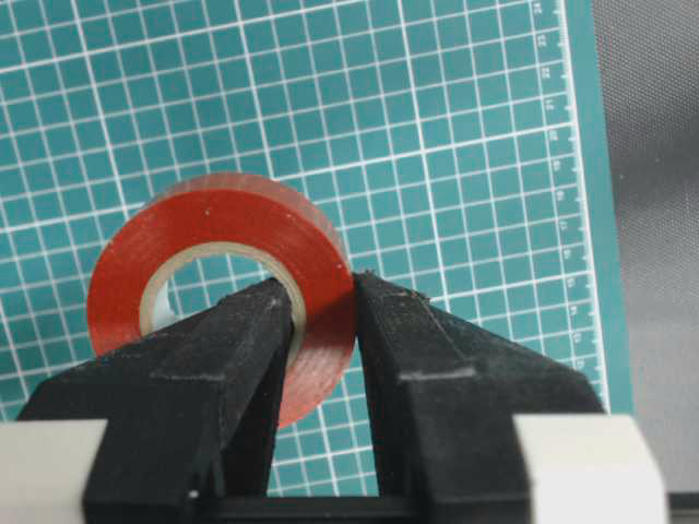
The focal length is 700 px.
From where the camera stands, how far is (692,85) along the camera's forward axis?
0.744ft

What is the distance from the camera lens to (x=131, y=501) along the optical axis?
6.3 cm

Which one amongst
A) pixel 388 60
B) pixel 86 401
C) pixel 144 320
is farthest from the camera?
pixel 388 60

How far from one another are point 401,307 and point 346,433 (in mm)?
135

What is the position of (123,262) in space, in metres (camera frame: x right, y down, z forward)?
(-0.042, 0.001, 0.137)

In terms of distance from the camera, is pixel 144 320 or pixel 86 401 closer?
pixel 86 401

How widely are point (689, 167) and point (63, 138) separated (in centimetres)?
20.8

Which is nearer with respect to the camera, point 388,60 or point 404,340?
point 404,340

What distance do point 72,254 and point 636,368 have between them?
20.3 cm

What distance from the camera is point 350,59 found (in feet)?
0.724

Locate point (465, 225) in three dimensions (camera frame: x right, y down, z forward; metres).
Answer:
(0.043, -0.011, 0.232)

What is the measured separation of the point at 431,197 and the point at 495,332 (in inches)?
2.06

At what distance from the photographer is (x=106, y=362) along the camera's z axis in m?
0.096

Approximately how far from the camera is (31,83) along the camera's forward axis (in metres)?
0.222

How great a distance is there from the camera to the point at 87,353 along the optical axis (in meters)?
0.240

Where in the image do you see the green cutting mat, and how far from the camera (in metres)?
(436,131), 0.225 metres

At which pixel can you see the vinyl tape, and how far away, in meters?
(218, 224), 0.135 meters

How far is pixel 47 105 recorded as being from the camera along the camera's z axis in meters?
0.224

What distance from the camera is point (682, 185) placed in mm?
235
